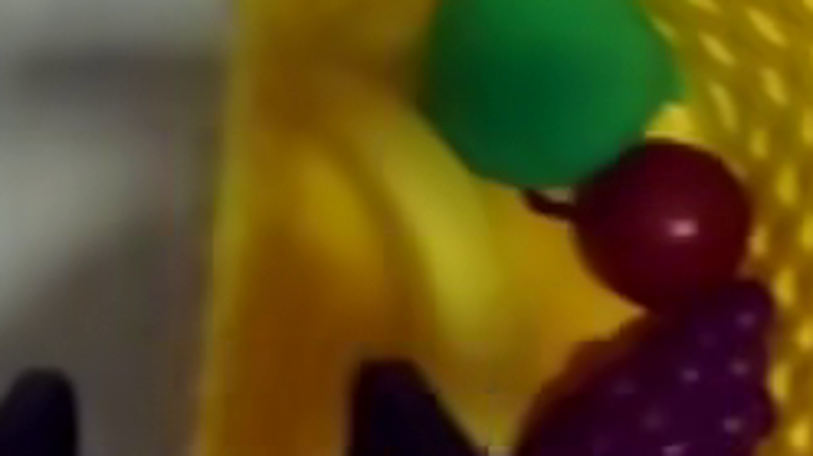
Pushing the small red fruit near (667,221) in a straight line until it touches the green pear: which way does the small red fruit near (667,221) travel in the camera's view, right or left?
[a] right
[b] left
b
With y measured upward from the image's bottom edge, is the y of the green pear greater than the y of the small red fruit near (667,221)?
[a] no
[b] yes
b
Trimming a strip off just one side edge, which side, right or left, would you crop to cut out the small red fruit near (667,221) but keep the green pear?
[a] right
[b] left
a
